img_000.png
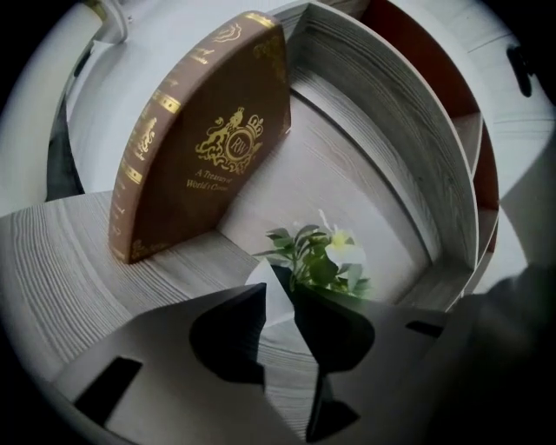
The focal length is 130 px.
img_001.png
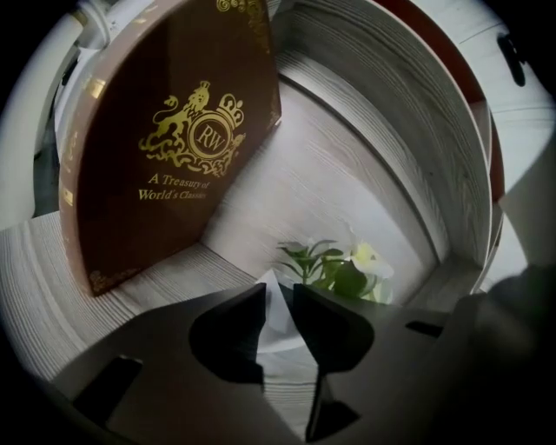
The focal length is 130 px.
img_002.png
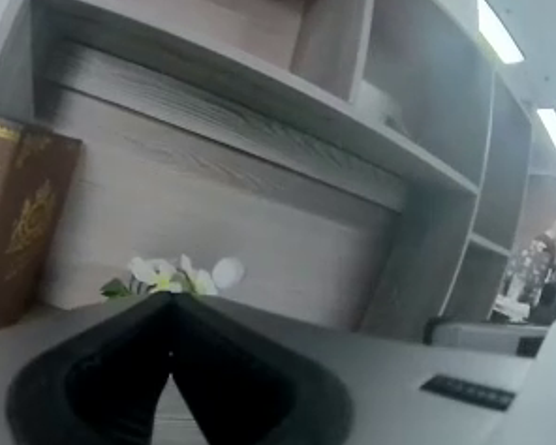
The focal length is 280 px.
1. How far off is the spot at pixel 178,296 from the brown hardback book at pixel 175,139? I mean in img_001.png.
~14.1 centimeters
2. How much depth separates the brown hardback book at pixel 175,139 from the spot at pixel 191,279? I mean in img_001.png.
~7.4 centimeters
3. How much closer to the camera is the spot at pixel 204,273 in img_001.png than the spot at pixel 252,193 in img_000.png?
6.4 centimeters
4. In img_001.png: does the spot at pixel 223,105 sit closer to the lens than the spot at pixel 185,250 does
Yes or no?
Yes
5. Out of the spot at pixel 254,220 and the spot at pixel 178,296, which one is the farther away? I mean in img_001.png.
The spot at pixel 254,220
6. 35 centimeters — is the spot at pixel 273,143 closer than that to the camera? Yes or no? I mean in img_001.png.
Yes
